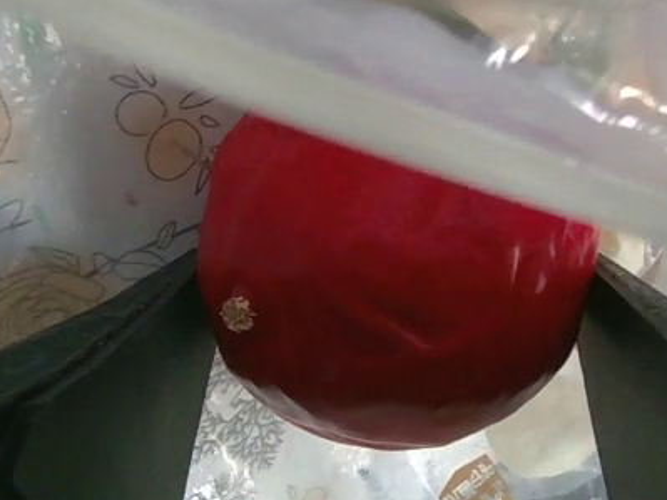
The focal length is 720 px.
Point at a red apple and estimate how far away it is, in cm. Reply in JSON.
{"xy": [393, 286], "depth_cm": 10.7}
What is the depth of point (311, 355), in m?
0.110
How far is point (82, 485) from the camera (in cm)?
8.5
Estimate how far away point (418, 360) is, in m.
0.109
